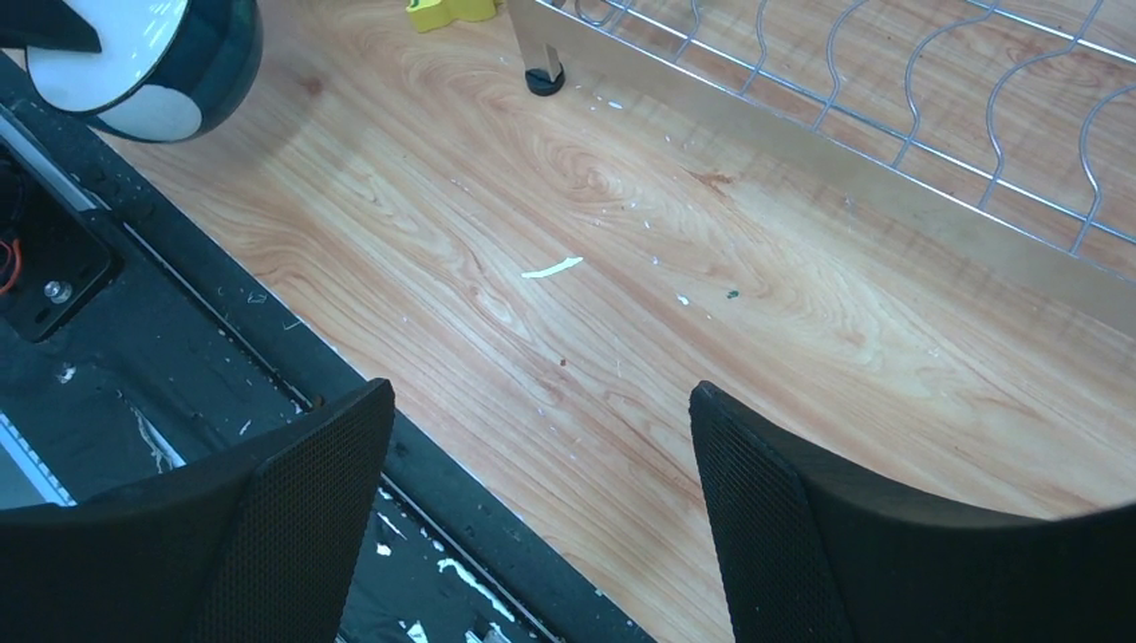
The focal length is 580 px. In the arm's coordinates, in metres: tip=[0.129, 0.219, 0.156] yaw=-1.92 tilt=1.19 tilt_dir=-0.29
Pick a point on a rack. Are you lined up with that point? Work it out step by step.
Rack: pixel (967, 133)
Going straight down, the gripper lands at: (596, 448)
Gap right in the image ≈ 0.200 m
Gap up in the image ≈ 0.161 m
Image right, in the arm's axes = (cos(yaw), sin(yaw)) = (cos(-1.92), sin(-1.92)) = (-0.342, -0.940)
Image up, in the arm's axes = (-sin(yaw), cos(yaw)) = (0.940, -0.342)
Move = gap right * image right + gap up * image up = 0.200 * (-0.342, -0.940) + 0.161 * (0.940, -0.342) = (0.083, -0.243) m
Goal = tip + move = (0.129, 0.219) + (0.083, -0.243) = (0.212, -0.024) m
Distance to move = sqrt(0.083^2 + (-0.243)^2) = 0.257 m
Lined up (within 0.02 m)? 0.257 >= 0.02, so no
